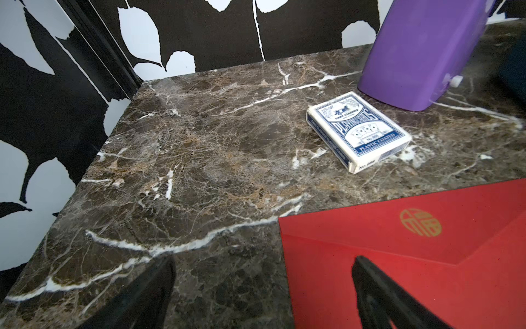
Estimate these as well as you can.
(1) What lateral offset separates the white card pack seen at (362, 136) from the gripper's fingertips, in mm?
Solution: Something like 108 mm to the right.
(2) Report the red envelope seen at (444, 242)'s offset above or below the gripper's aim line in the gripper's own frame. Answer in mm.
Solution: It's 30 mm down.
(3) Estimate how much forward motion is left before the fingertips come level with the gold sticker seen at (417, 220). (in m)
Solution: 0.054 m in the pointing direction.
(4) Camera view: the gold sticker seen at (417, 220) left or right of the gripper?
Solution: Right!
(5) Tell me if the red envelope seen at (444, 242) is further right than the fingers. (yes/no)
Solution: yes
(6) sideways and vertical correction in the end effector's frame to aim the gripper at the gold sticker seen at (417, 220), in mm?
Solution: You'd move 134 mm to the right and 24 mm down.
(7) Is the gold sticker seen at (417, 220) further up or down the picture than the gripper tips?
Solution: The gold sticker seen at (417, 220) is further up in the picture.
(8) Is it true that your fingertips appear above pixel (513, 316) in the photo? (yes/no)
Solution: Yes.
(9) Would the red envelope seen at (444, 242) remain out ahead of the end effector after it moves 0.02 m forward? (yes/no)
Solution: yes
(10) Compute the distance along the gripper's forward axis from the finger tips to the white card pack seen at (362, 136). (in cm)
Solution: Roughly 11.9 cm ahead of the tips.
